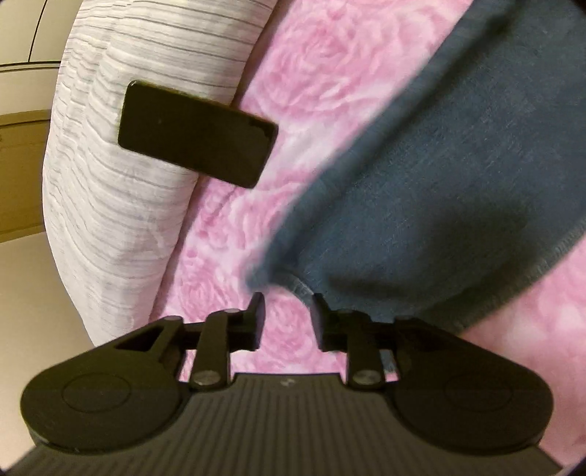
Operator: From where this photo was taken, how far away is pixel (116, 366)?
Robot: 5.8 cm
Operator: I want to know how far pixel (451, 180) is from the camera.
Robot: 16.1 cm
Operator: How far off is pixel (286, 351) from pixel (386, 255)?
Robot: 15.0 cm
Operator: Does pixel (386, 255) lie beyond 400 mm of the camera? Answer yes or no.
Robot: no
